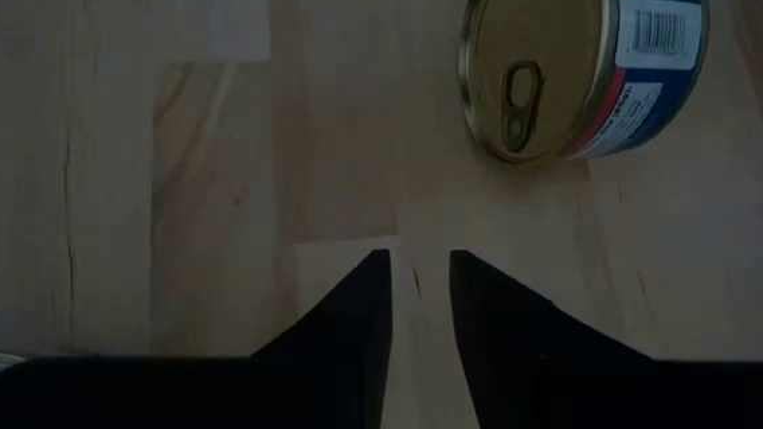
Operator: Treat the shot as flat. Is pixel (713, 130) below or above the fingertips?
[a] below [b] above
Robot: [b]
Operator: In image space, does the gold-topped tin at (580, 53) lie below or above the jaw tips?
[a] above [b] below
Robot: [a]
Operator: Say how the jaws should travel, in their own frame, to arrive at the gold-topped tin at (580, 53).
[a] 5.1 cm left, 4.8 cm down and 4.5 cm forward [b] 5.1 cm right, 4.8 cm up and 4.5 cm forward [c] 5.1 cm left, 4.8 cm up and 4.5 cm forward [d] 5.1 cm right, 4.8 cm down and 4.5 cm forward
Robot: [b]
